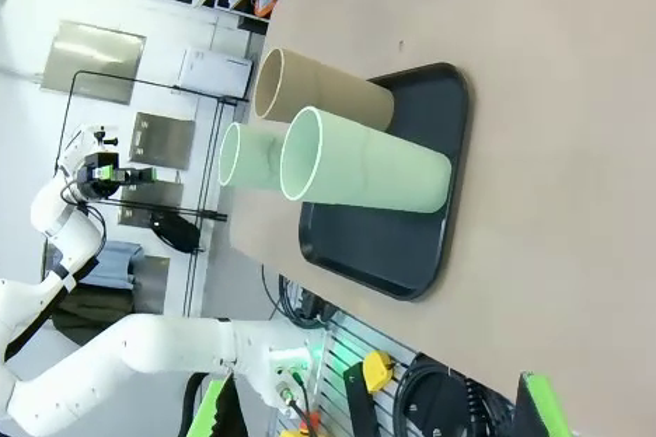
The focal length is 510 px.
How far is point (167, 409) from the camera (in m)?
4.277
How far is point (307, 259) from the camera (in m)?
0.745
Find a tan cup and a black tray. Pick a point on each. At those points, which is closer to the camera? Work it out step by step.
Tan cup: pixel (296, 81), depth ≈ 53.5 cm
Black tray: pixel (388, 250), depth ≈ 59.7 cm
Depths: 53.5 < 59.7
Closer: tan cup
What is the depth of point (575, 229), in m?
0.385
